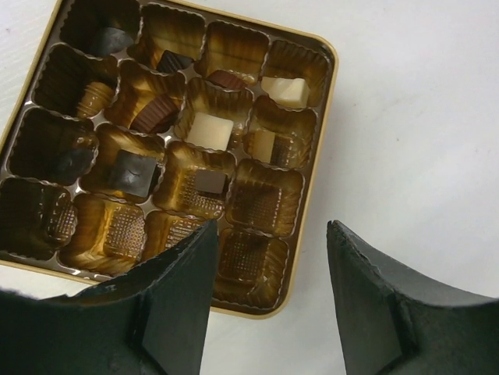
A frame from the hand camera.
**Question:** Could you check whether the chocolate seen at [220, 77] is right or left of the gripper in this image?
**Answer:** left

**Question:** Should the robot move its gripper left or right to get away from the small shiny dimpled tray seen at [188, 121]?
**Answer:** right

